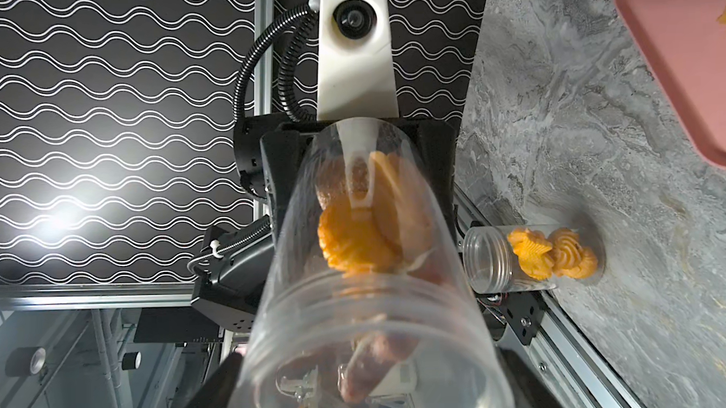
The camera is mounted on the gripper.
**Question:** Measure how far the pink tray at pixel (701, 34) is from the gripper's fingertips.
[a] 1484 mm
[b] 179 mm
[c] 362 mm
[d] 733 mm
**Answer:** c

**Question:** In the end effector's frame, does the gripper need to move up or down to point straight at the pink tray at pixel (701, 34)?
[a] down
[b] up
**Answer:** b

